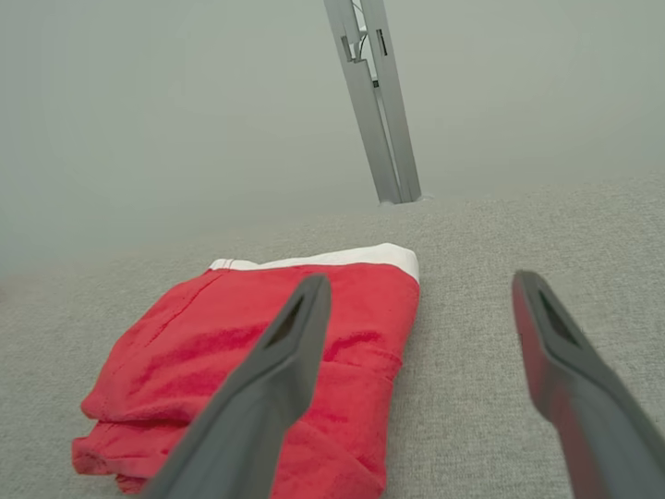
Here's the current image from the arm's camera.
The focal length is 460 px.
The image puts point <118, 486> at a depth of 247 mm.
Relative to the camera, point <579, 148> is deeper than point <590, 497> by 584 mm.
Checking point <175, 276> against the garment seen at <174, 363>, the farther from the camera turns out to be point <175, 276>.
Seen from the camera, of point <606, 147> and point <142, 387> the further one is point <606, 147>.
